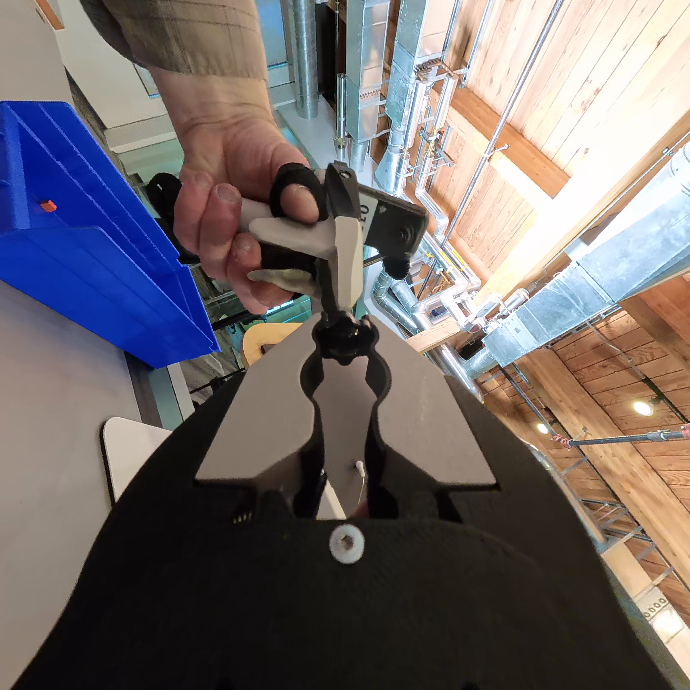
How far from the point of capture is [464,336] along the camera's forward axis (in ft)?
11.56

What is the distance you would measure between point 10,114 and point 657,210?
6.448 ft

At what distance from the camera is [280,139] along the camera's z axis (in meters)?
0.19

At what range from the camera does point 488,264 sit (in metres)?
3.38

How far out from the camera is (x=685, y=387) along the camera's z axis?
7.051 feet

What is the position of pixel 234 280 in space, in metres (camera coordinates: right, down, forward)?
(-0.074, -0.043, 0.193)

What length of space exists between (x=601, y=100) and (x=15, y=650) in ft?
10.20

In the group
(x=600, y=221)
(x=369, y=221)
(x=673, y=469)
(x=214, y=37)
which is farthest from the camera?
(x=673, y=469)

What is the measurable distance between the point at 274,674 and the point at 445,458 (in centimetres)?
4.8

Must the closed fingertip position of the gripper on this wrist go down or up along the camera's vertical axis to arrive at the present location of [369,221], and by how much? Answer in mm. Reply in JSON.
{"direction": "up", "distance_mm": 93}

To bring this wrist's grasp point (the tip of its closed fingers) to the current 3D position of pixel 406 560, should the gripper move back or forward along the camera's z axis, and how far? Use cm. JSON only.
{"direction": "back", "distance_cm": 10.5}

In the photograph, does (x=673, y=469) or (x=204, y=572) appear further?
(x=673, y=469)

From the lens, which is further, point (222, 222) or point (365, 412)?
point (365, 412)

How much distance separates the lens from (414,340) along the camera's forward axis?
2999 millimetres

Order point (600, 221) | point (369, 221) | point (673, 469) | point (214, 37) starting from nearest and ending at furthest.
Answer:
point (214, 37) < point (369, 221) < point (600, 221) < point (673, 469)

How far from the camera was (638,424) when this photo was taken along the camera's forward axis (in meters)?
2.59

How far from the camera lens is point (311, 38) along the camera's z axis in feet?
11.74

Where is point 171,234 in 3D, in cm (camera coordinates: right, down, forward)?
(-66.2, -42.3, 110.7)

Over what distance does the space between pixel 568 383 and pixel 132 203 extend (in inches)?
142.39

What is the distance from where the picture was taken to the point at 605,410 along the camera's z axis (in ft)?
9.20

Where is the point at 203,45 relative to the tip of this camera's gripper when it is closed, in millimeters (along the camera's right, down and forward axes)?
(-84, -163, 19)

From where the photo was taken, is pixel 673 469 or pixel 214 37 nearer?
pixel 214 37

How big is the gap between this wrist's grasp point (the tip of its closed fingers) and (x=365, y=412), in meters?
0.33

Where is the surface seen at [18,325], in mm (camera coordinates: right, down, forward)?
(-291, -17, 258)

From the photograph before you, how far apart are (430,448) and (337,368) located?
1.272ft

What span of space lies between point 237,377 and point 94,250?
0.925 ft

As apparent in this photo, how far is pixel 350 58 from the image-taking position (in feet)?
9.54
